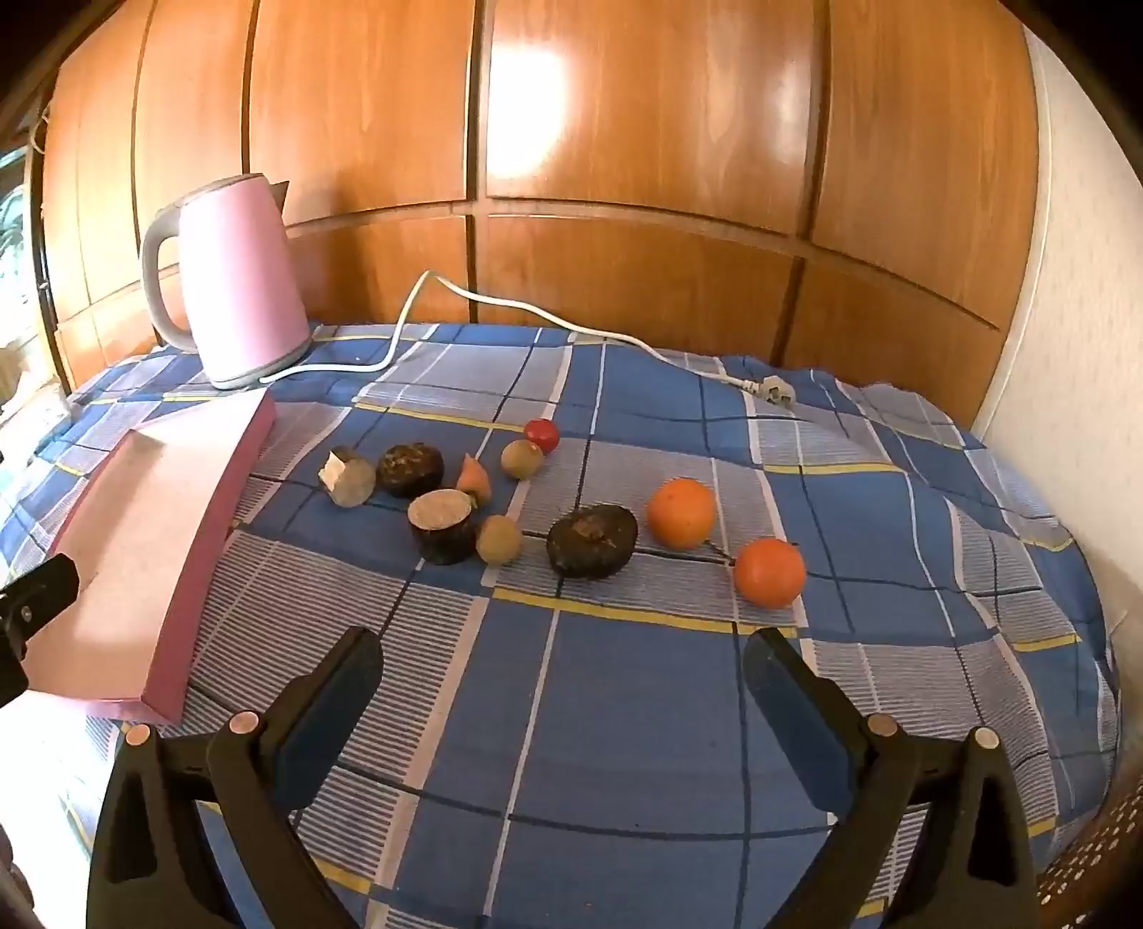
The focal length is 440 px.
Q: Toward the pink electric kettle: must the dark round fruit at (x=593, y=540) shift left or right in the frame?
A: left
Q: Is the dark round fruit at (x=593, y=540) less than 20 millimeters wide from edge to edge?
A: no
Q: Compared with the red cherry tomato at (x=541, y=434), is the pink electric kettle further right or left in the photo?
A: left
Q: Compared with the pink electric kettle, is the dark round fruit at (x=593, y=540) farther from the camera or closer to it?
A: closer
